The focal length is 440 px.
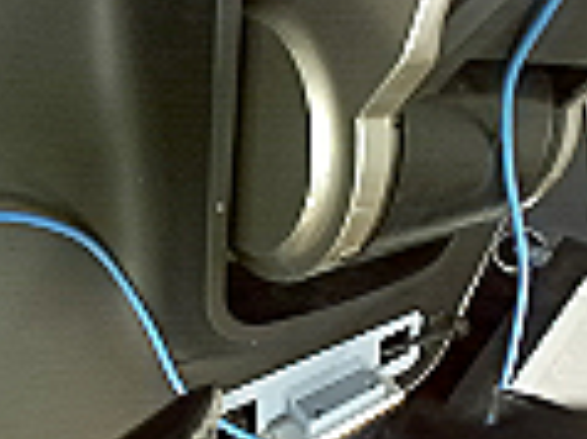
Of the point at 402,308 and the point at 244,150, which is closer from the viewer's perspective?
the point at 244,150

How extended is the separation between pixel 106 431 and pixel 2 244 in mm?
115

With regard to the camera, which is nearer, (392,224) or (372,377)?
(392,224)

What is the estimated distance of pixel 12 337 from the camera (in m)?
0.179

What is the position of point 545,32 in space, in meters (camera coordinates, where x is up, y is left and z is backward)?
(0.063, -0.085, -0.156)

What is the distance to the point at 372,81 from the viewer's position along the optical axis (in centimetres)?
14.0

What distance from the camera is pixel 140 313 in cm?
20.6

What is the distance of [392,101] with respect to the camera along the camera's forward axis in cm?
14.4

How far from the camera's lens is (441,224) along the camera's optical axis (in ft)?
0.671

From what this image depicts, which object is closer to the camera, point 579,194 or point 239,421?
point 239,421

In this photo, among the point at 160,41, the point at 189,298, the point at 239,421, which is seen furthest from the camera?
the point at 239,421

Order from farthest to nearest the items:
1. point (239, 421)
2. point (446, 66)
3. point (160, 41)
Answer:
point (239, 421) → point (160, 41) → point (446, 66)

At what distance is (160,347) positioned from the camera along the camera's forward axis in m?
0.214

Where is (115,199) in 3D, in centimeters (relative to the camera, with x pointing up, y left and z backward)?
(0.9, 7.9, -19.3)

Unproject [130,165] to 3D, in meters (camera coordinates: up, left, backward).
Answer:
(0.024, 0.072, -0.191)

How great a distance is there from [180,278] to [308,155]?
9.5 centimetres

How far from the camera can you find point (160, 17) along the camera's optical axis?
0.561 ft

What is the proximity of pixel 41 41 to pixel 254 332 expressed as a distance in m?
0.161

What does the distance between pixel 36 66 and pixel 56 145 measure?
3.0cm

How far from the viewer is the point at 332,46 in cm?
14.8

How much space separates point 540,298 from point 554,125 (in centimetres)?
99.7

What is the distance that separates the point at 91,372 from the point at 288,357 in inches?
4.97

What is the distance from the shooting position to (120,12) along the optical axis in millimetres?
171
